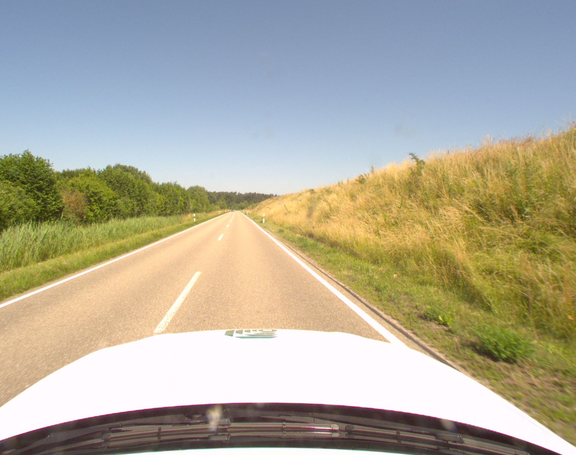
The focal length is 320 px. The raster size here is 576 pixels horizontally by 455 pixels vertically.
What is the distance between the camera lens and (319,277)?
288 inches

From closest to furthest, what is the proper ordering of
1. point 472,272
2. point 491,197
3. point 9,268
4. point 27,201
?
point 472,272 → point 9,268 → point 491,197 → point 27,201

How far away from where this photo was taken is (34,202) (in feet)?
56.3

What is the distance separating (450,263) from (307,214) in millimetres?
19990

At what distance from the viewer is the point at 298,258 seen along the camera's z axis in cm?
1007

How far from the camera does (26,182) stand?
1700 centimetres

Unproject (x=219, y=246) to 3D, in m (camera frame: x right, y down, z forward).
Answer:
(-2.93, 0.76, 13.04)

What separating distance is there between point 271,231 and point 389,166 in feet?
32.3

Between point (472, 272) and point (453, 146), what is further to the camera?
point (453, 146)

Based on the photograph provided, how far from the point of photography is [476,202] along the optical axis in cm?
1002

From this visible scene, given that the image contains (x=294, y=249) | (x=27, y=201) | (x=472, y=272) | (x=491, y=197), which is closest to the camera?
(x=472, y=272)

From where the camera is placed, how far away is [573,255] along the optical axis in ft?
19.0

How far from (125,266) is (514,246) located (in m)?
9.28

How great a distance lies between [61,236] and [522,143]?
1749 centimetres

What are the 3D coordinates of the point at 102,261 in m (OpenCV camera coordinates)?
(-5.63, 1.03, 9.04)

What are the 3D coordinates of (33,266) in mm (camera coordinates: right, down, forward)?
(-7138, 1091, 8161)

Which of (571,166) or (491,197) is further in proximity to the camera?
(491,197)

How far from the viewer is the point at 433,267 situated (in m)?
7.79

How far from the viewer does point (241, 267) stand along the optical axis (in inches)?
330

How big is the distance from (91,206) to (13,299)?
2296cm

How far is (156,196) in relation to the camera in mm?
44311

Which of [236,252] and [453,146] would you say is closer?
[236,252]

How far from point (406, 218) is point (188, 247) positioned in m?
8.31
